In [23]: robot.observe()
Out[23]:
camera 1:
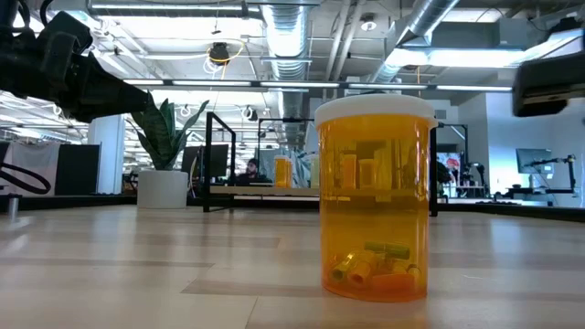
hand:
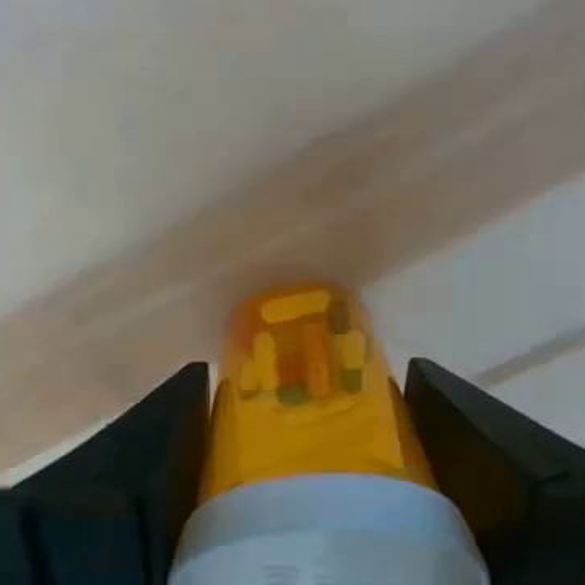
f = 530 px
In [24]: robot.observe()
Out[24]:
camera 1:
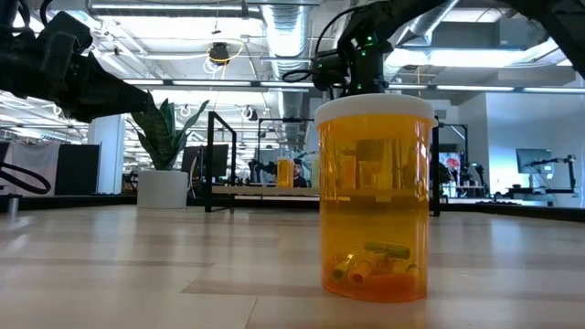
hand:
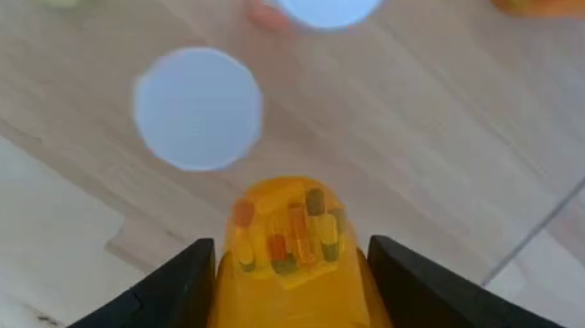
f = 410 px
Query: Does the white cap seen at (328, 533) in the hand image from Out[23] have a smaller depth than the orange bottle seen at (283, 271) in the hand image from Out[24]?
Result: Yep.
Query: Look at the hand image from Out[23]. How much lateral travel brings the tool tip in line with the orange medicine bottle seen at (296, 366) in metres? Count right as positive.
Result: -0.002
